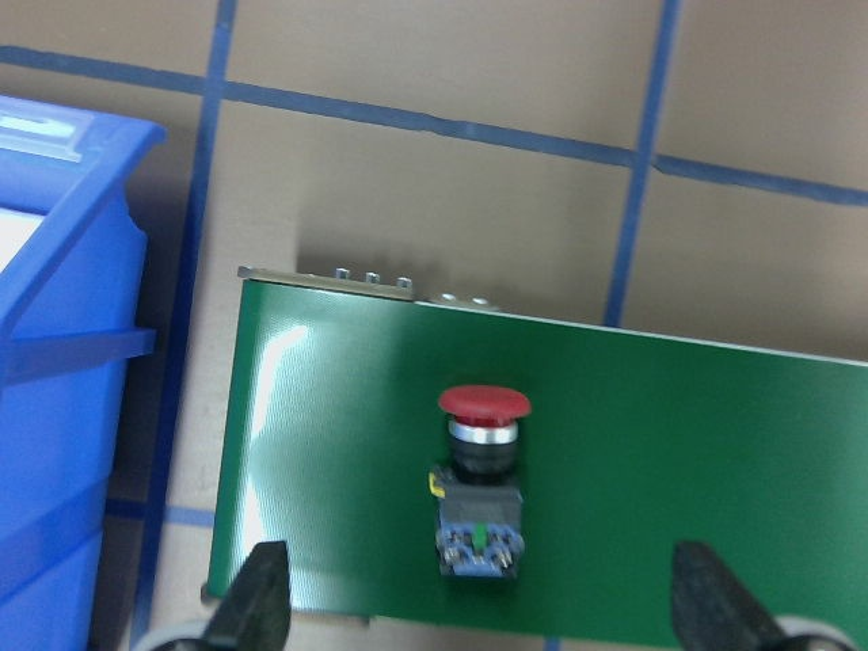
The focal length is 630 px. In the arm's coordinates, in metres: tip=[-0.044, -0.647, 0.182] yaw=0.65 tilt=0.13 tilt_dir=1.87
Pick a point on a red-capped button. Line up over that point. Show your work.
Red-capped button: at (480, 406)
Spot straight below the gripper: (455, 456)
Offset right in the picture ≈ 0.011 m
Offset up in the picture ≈ 0.023 m
Picture right, in the arm's axes = (cos(yaw), sin(yaw)) = (cos(0.65), sin(0.65)) = (0.796, 0.605)
Picture up, in the arm's axes = (-sin(yaw), cos(yaw)) = (-0.605, 0.796)
Move = offset right * picture right + offset up * picture up = 0.011 * (0.796, 0.605) + 0.023 * (-0.605, 0.796) = (-0.005, 0.025) m
New position = tip + move = (-0.044, -0.647) + (-0.005, 0.025) = (-0.049, -0.622) m
Distance to move = sqrt((-0.005)^2 + 0.025^2) = 0.025 m
Lined up already (within 0.02 m)? 0.025 >= 0.02, so no
